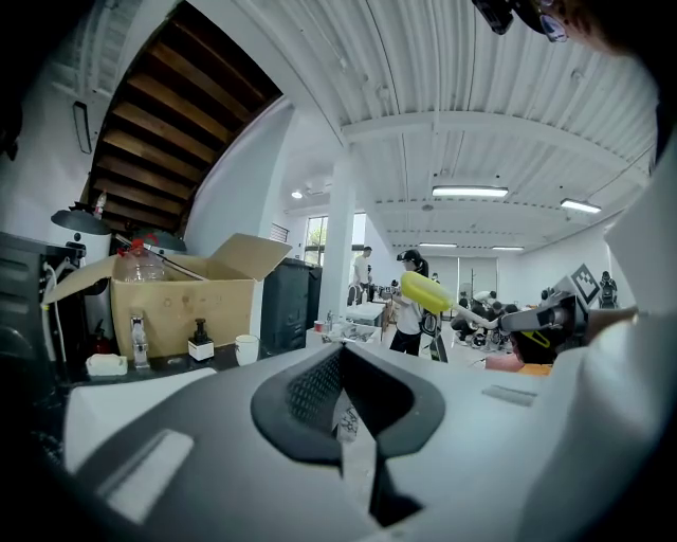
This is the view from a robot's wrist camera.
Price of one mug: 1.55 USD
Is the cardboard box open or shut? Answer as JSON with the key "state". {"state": "open"}
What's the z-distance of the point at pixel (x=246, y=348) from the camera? Approx. 0.42 meters
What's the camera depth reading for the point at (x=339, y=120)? Approx. 1.33 meters
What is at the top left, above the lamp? It is a staircase with brown steps, seen from below.
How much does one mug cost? One mug costs 1.55 USD.
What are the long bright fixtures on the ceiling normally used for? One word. Lighting
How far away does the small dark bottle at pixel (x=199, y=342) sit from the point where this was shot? Approx. 0.39 meters
